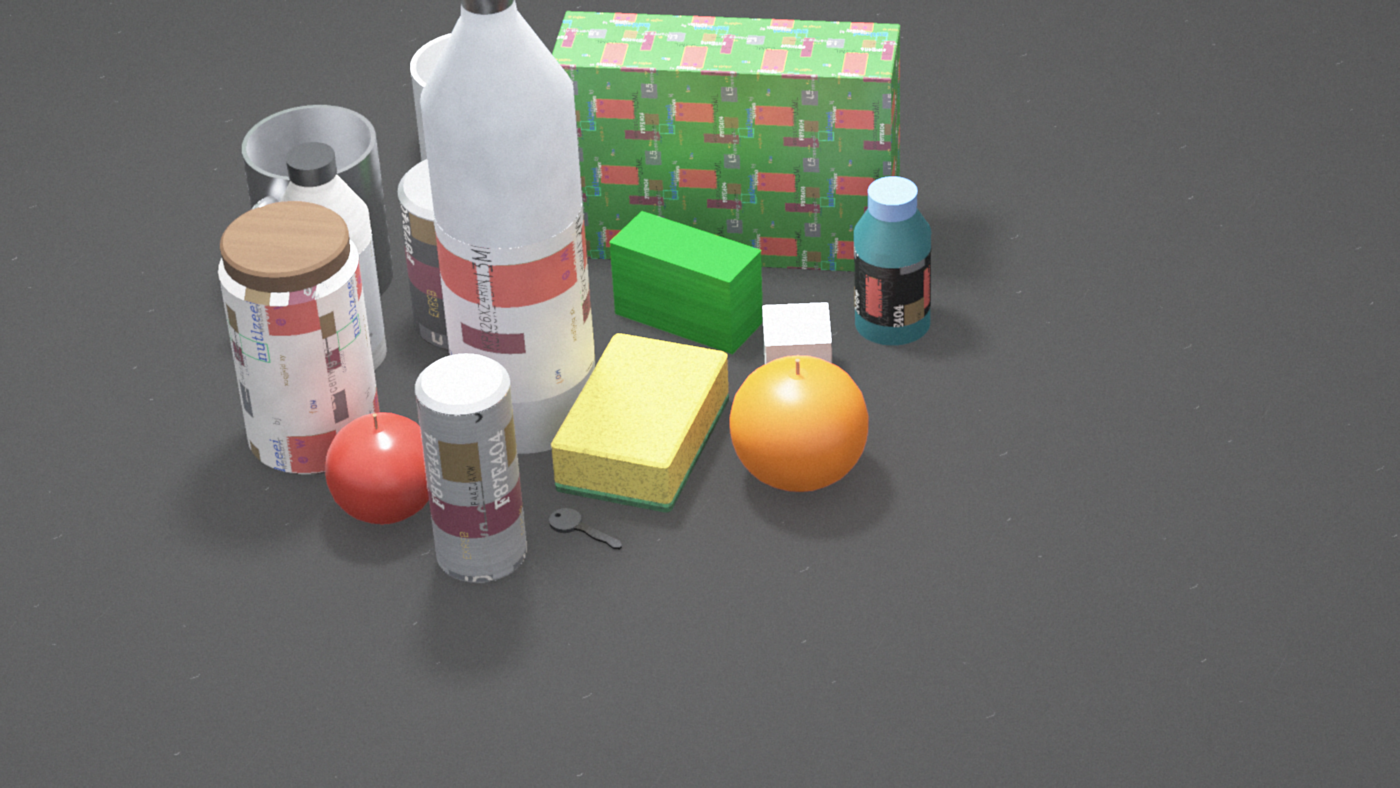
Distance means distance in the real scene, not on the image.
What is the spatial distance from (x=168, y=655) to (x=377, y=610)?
121 mm

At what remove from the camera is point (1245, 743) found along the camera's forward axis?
1.628m

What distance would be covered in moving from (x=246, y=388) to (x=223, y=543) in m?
0.094

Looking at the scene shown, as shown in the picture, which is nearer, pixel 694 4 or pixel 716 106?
pixel 716 106

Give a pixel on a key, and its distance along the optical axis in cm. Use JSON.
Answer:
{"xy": [574, 523], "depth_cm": 178.7}

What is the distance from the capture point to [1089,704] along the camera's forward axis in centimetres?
165.6

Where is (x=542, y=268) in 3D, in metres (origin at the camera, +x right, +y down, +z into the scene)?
(-0.092, -0.073, 1.762)

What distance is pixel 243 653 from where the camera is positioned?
1716 millimetres

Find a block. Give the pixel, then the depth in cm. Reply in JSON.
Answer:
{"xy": [687, 282], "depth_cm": 189.7}

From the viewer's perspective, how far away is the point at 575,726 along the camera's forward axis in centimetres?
165.9

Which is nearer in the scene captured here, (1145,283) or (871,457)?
(871,457)

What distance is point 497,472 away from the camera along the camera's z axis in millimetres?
1704

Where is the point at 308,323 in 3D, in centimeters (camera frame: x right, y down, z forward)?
(-22.9, -4.1, 176.0)

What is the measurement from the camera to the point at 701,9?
2238 mm

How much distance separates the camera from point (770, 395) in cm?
176.5

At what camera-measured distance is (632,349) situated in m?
1.859

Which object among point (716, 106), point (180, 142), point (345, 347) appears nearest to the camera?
point (345, 347)

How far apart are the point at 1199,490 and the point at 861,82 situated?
332 mm

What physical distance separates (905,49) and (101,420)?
0.658 m
